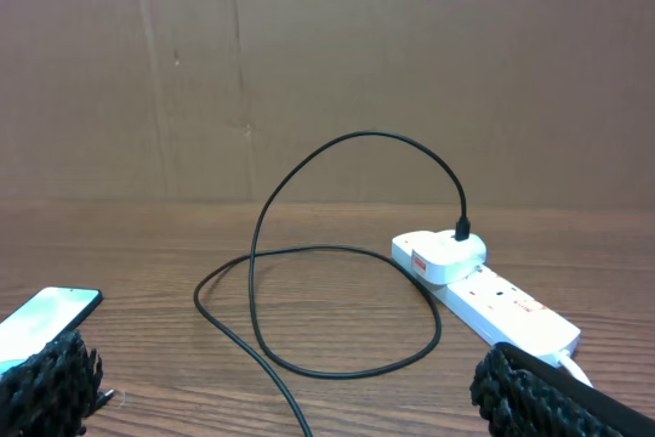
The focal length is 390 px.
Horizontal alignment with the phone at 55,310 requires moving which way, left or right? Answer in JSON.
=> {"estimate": "left"}
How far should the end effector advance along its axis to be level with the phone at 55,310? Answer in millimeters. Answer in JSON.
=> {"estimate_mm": 253}
